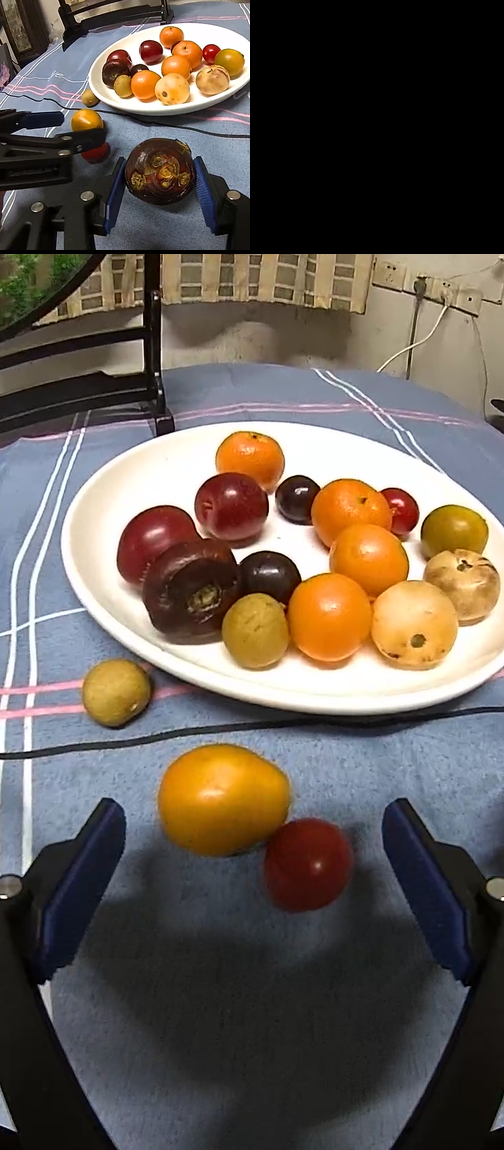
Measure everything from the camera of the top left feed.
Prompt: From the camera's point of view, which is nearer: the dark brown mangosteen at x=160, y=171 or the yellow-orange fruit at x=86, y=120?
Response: dark brown mangosteen

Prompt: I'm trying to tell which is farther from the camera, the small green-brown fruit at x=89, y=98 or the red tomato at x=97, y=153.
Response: small green-brown fruit

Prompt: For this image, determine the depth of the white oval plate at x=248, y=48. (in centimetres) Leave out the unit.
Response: 19.6

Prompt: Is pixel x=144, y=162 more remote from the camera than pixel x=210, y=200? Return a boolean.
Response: true

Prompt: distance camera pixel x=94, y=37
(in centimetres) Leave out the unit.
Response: 49.6

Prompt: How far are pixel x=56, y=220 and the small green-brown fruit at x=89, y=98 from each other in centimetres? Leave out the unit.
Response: 20.1

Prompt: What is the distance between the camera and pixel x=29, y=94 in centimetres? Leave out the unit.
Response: 38.3

